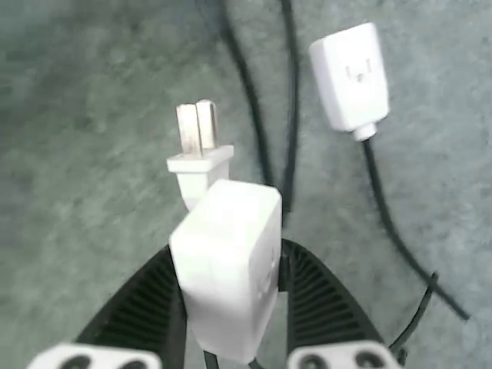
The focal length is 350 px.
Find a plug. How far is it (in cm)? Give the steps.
Location: (347, 57)
Endpoints: (340, 31), (367, 138)
Apparent span = √((367 − 340)² + (138 − 31)²) = 110 px
True span ≈ 5.5 cm
Distance = focal length × true span ÷ apparent span = 350 × 5.5 ÷ 110 = 17.5 cm
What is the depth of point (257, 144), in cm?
18.9
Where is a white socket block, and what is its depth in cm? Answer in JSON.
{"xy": [224, 245], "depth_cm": 9.7}
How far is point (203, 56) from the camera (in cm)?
17.6
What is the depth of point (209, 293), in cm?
10.5
